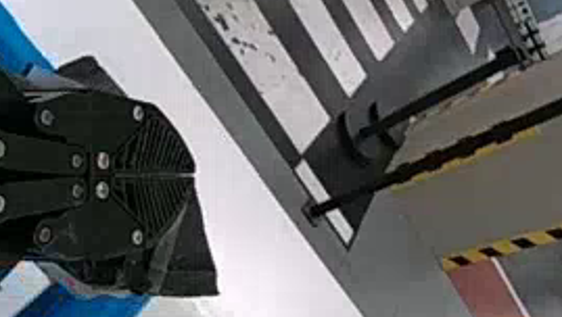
The spot at (310, 26) sits deeper in the scene than the spot at (366, 224), by 0.36 meters.
The spot at (349, 5) sits deeper in the scene than the spot at (3, 117), by 3.01 meters.
The spot at (352, 259) sits deeper in the scene than the spot at (289, 263), by 1.49 meters.
From where the picture was taken, the spot at (337, 205) is about 1.74 meters away.
The actual distance between the spot at (349, 5) and the spot at (310, 26) is close to 0.76 meters.
